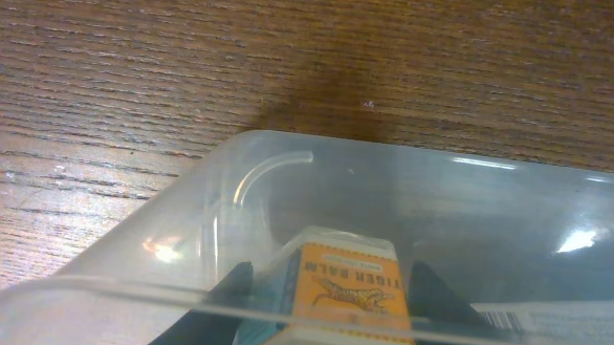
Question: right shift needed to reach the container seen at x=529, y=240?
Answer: yes

